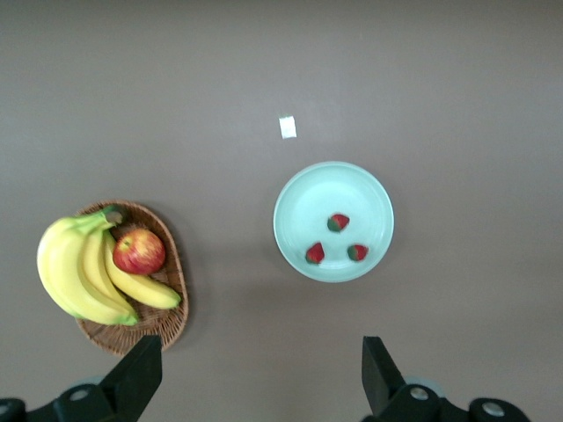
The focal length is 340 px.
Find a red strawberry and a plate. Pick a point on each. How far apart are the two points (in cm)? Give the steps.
Red strawberry: pixel (315, 254), depth ≈ 56.5 cm
Plate: pixel (329, 188), depth ≈ 57.3 cm
Gap in the image plane ≈ 11.2 cm
Depth gap = 57.3 - 56.5 = 0.8 cm
Straight-line distance = √(gap in the image plane² + depth gap²) = √(11.2² + 0.8²) = 11.2 cm
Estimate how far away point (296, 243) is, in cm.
58.1
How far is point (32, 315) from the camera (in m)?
0.621
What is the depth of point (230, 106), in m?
0.565
